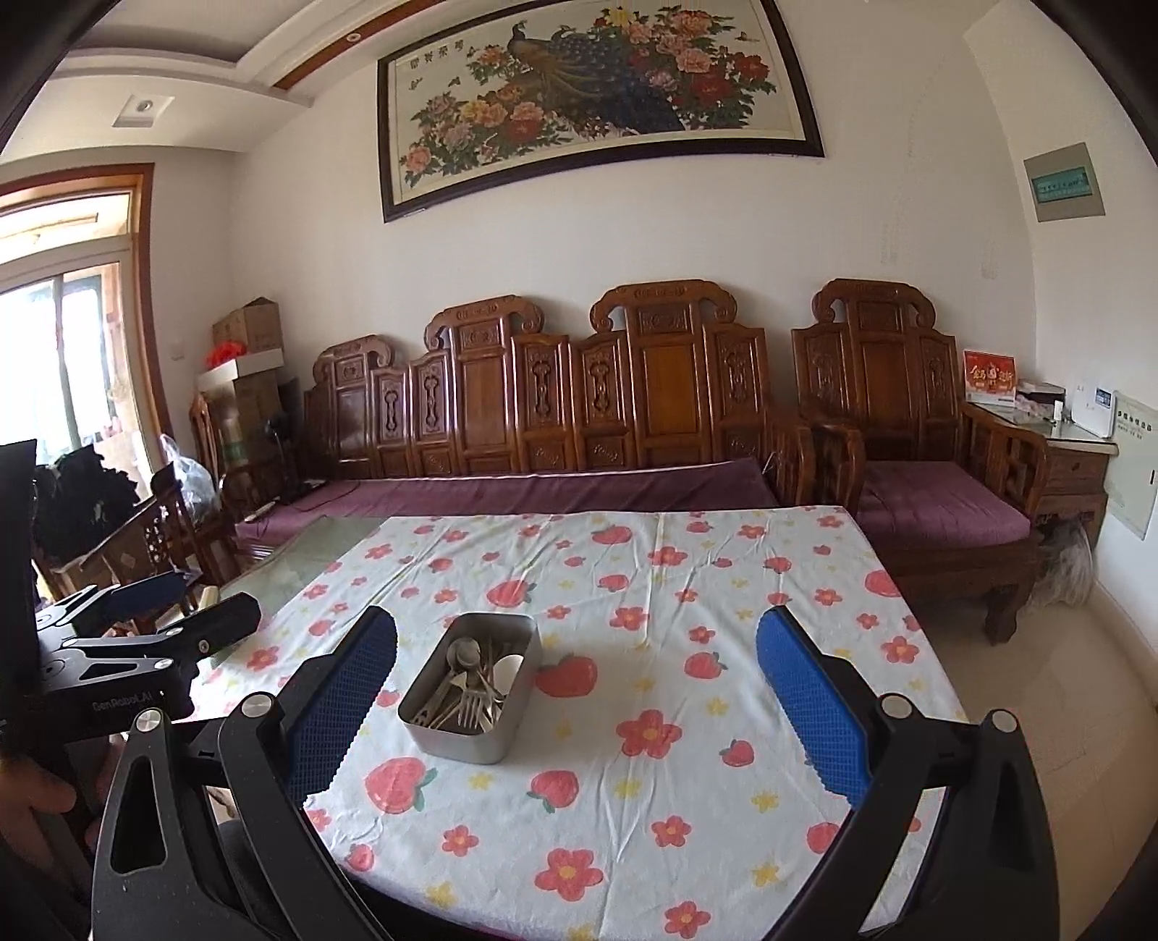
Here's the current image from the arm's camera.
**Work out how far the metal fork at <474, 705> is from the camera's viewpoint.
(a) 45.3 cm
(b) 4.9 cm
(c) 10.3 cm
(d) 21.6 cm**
a

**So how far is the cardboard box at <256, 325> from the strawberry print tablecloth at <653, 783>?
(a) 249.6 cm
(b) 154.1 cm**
a

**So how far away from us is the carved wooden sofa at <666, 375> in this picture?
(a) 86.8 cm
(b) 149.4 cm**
b

